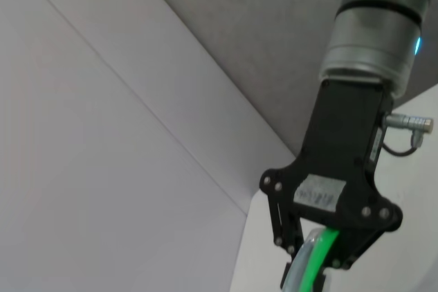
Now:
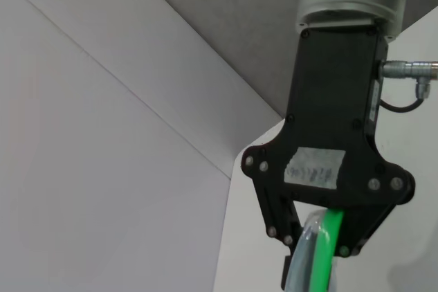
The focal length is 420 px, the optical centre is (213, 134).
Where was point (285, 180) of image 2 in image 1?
[294, 200]
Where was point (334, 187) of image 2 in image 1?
[333, 210]
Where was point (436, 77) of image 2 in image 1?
[428, 131]
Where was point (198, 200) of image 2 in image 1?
[212, 230]
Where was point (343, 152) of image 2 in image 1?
[344, 183]
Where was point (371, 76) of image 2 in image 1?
[374, 123]
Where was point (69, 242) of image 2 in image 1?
[89, 248]
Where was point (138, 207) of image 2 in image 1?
[155, 227]
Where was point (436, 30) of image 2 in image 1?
out of view
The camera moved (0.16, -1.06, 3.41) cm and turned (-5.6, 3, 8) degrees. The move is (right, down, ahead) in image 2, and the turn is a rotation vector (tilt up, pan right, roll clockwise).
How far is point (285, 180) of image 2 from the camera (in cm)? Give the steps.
In image 1: (294, 200)
Lens distortion: small
With the camera's turn undone = (294, 200) rotated by (5.6, -3, -8) degrees = (276, 148)
Disparity in y = 148 - 180 = -32 px
Pixels from centre = 148 - 134 = 14 px
Depth = (focal length * move down - pixels from centre * move ahead) / disparity = (420 * (-1.06) - 14 * 3.41) / (-32) = (-445.2 - 47.74) / (-32) = -492.94 / (-32) = 15.4 cm
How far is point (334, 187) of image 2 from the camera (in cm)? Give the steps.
In image 1: (333, 210)
Lens distortion: small
With the camera's turn undone = (333, 210) rotated by (5.6, -3, -8) degrees = (315, 152)
Disparity in y = 152 - 187 = -35 px
Pixels from centre = 152 - 134 = 18 px
Depth = (focal length * move down - pixels from centre * move ahead) / disparity = (420 * (-1.06) - 18 * 3.41) / (-35) = (-445.2 - 61.38) / (-35) = -506.58 / (-35) = 14.5 cm
